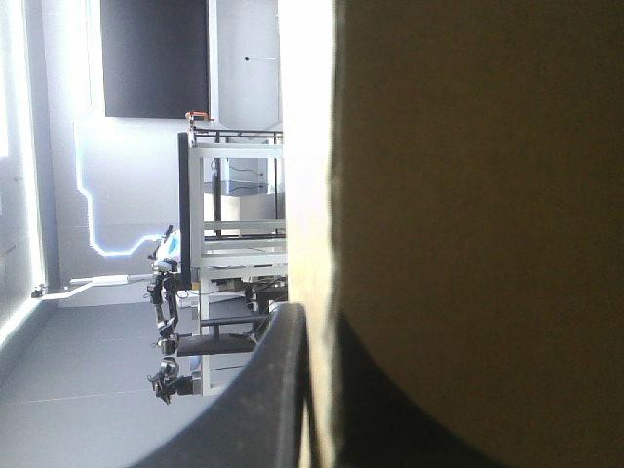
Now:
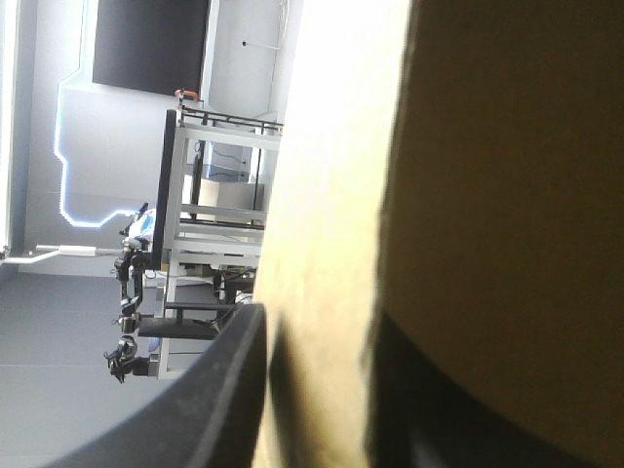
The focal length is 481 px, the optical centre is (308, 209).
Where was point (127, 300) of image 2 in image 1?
[163, 322]
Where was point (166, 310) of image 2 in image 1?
[202, 328]
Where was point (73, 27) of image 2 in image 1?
[81, 65]
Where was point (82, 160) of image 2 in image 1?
[105, 192]
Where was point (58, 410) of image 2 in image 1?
[111, 438]
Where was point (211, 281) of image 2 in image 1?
[243, 294]
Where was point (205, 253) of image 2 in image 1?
[234, 267]
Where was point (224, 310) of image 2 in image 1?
[259, 321]
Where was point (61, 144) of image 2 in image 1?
[84, 180]
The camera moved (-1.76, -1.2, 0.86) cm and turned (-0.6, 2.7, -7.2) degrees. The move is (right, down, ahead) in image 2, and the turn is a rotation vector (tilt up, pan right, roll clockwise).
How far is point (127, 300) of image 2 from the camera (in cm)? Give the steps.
In image 1: (163, 322)
Lens distortion: small
With the camera's turn undone = (163, 322) rotated by (0.6, -2.7, 7.2) degrees = (125, 298)
Disparity in x = 125 - 127 = -2 px, too small to triangulate
Depth by eye ≈ 339.7 cm
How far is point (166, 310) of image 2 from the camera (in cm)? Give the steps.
In image 1: (202, 328)
Lens distortion: small
With the camera's turn undone = (202, 328) rotated by (0.6, -2.7, 7.2) degrees = (164, 308)
Disparity in x = 164 - 166 = -2 px, too small to triangulate
Depth by eye ≈ 330.9 cm
